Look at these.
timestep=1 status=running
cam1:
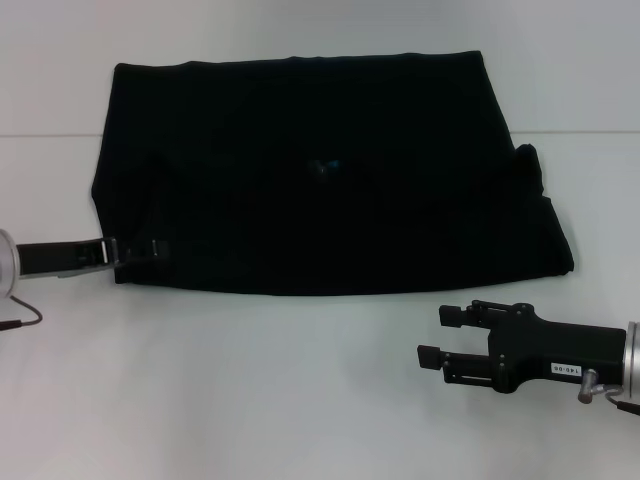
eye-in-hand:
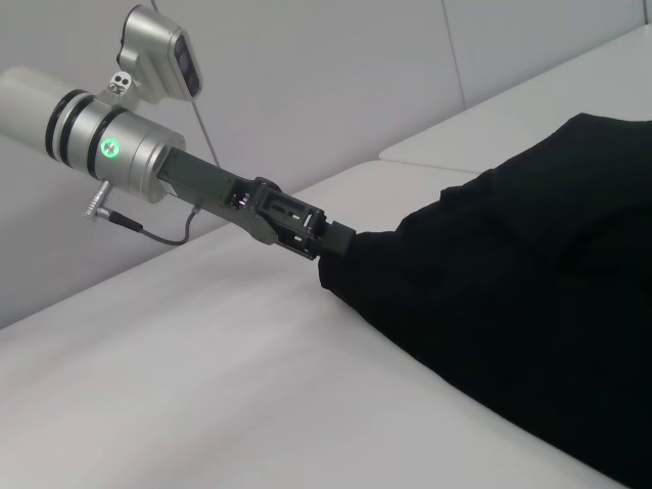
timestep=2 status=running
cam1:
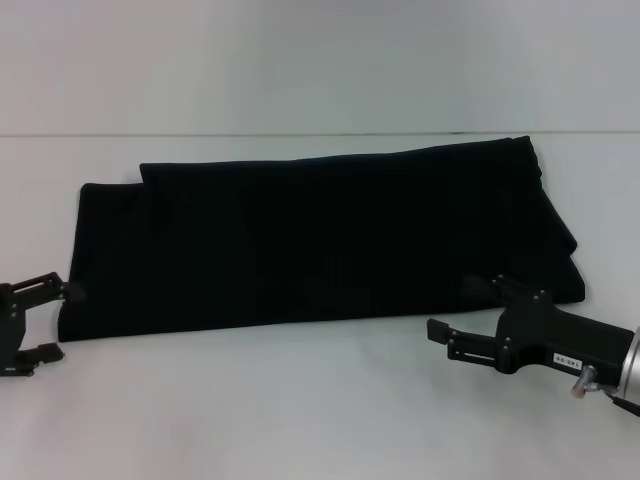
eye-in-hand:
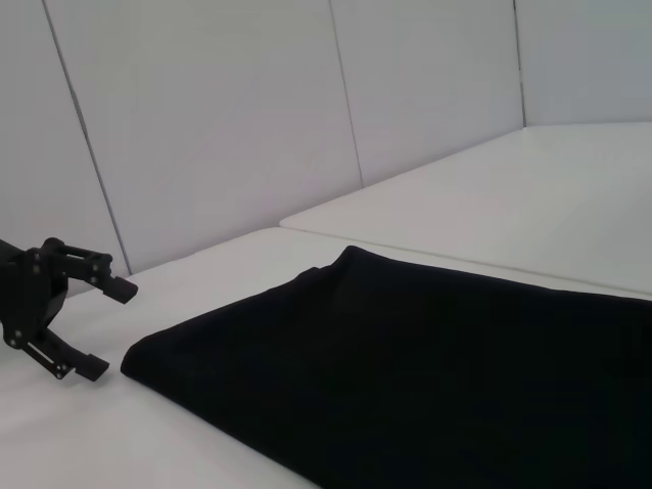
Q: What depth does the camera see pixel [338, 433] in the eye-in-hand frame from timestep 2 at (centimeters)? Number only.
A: 35.8
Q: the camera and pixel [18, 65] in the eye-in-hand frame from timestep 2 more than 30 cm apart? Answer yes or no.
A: yes
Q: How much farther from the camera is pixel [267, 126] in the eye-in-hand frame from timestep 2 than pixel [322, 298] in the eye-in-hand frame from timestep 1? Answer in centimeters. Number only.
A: 35.9
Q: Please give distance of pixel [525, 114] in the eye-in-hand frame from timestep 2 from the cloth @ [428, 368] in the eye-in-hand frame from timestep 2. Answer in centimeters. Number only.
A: 86.1
